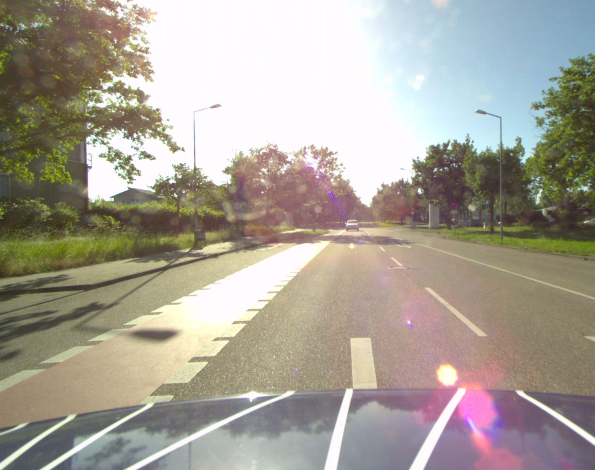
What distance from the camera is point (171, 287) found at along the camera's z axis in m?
9.90

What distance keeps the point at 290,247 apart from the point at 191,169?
9.35 meters

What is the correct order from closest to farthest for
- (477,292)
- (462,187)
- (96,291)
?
1. (477,292)
2. (96,291)
3. (462,187)

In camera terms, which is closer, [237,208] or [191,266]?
[191,266]

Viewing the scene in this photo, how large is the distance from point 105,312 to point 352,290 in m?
5.11

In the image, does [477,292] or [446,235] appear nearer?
[477,292]

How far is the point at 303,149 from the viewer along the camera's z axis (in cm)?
3998

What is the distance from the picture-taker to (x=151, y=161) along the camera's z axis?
15.1m

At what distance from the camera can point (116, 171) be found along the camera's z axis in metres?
17.1

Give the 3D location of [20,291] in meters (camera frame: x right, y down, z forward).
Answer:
(-6.71, 1.37, 9.58)

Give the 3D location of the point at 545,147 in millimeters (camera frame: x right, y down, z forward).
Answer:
(12170, -4257, 14293)

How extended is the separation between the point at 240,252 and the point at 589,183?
19.4m

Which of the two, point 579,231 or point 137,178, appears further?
point 579,231

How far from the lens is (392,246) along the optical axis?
19265 mm

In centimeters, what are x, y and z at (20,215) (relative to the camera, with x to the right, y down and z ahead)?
(-1395, -109, 1973)

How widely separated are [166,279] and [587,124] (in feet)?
54.7

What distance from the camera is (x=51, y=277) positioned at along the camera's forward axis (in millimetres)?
11610

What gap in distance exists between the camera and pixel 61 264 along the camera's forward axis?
496 inches

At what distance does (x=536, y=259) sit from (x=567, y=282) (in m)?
5.79

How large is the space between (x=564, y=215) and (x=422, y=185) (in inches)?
573

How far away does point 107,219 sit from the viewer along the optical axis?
27.7m

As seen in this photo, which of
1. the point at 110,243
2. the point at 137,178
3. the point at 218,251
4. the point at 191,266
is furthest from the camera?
the point at 218,251

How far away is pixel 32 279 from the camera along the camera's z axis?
11.4 m
